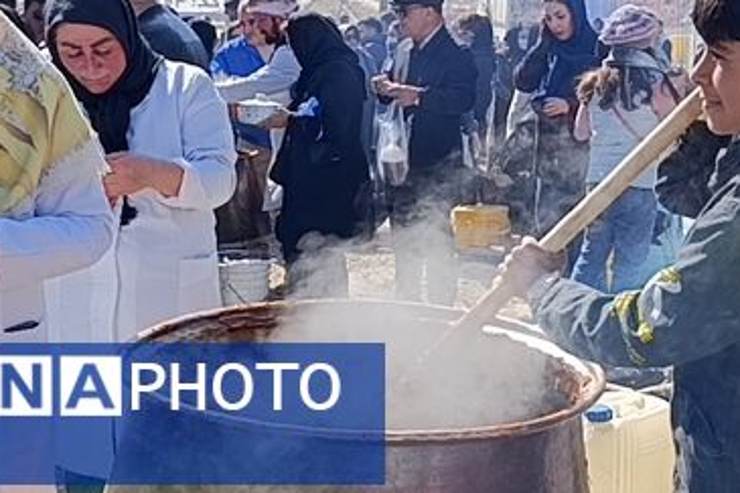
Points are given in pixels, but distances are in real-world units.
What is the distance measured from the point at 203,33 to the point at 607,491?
21.8ft

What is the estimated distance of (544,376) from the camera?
201cm

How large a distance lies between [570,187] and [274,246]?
1795 mm

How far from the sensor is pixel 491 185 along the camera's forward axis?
953 cm

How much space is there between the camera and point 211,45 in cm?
965

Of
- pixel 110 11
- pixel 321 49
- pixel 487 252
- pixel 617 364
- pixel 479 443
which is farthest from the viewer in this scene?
pixel 487 252

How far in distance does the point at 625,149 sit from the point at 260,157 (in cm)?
209

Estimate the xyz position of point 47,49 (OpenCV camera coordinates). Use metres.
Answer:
(-0.91, -0.56, 3.27)

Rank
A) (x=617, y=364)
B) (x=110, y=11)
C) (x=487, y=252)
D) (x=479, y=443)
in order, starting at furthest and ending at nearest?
(x=487, y=252) → (x=110, y=11) → (x=617, y=364) → (x=479, y=443)

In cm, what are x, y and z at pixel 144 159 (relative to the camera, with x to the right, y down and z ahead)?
(-59, -23, 301)

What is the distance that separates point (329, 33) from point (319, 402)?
3430 millimetres

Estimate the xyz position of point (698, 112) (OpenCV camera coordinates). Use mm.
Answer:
(601, -244, 2061)

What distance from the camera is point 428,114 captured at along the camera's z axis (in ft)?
21.3

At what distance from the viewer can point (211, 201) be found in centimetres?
315

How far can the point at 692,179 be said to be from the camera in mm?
2246

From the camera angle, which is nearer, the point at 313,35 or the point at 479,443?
the point at 479,443

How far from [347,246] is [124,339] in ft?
8.03

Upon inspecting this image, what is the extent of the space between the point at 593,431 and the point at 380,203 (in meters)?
4.47

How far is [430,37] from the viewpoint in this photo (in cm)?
667

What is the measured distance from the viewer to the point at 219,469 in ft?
5.17

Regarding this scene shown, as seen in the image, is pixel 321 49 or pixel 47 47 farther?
pixel 321 49

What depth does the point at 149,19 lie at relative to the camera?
463cm

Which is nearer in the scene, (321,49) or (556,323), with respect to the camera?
(556,323)
